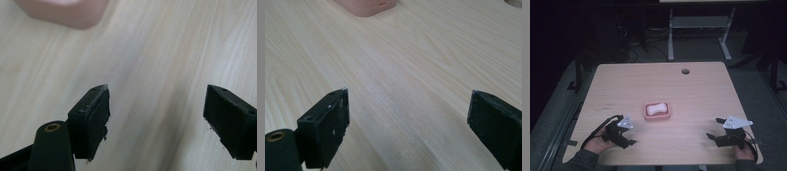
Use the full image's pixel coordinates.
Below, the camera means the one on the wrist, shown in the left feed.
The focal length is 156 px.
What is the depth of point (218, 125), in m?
0.087
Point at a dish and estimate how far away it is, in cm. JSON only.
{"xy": [63, 12], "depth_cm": 13.0}
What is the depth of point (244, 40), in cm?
14.5
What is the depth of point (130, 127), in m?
0.134
